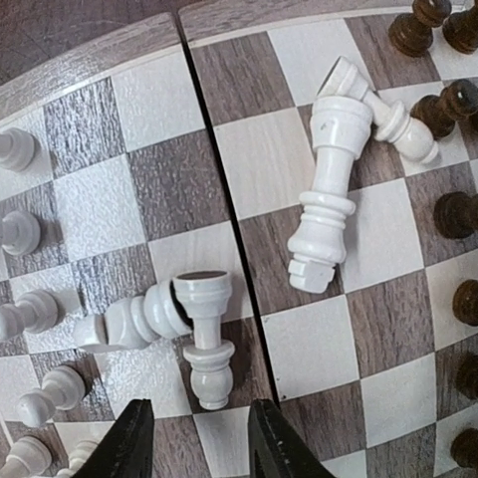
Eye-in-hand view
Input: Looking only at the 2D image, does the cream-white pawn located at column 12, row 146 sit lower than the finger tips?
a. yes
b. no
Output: b
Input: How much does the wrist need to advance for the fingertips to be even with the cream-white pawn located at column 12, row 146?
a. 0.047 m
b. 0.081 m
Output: a
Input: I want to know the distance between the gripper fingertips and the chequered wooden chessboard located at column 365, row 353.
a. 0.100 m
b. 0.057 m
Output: b
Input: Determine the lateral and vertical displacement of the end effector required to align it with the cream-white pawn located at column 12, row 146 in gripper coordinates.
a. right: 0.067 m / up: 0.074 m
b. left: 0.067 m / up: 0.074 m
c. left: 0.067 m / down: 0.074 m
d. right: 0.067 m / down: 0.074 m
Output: b
